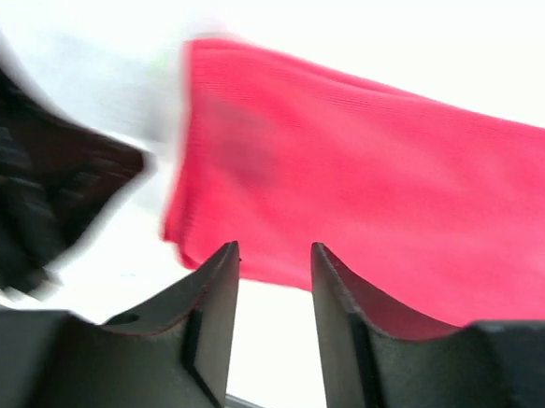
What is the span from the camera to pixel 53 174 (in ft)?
0.542

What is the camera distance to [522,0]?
18.8cm

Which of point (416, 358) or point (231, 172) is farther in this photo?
point (231, 172)

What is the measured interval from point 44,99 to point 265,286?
0.672 feet

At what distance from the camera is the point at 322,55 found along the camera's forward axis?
0.214 metres

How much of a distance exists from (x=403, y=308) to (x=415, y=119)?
0.163 m

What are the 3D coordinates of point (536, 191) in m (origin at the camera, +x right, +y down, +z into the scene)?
(0.160, -0.007, 0.219)

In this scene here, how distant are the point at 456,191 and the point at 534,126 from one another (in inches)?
2.16

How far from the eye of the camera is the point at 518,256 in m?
0.234

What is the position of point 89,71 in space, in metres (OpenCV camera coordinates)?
(-0.120, -0.087, 0.242)

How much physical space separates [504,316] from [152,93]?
283 millimetres

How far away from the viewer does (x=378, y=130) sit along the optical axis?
222mm

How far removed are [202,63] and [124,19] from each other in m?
0.055

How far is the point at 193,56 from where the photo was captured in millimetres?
227

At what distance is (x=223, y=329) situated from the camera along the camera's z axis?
0.361 feet

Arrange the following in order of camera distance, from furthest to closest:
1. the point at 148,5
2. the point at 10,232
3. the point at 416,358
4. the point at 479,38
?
the point at 148,5, the point at 479,38, the point at 10,232, the point at 416,358

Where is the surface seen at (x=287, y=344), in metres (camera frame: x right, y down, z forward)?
(0.012, 0.113, 0.293)

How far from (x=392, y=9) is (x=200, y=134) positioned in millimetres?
135

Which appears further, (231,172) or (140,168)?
(231,172)

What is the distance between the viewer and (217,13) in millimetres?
216

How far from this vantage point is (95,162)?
18.8 centimetres

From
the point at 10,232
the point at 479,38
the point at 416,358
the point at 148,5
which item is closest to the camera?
the point at 416,358
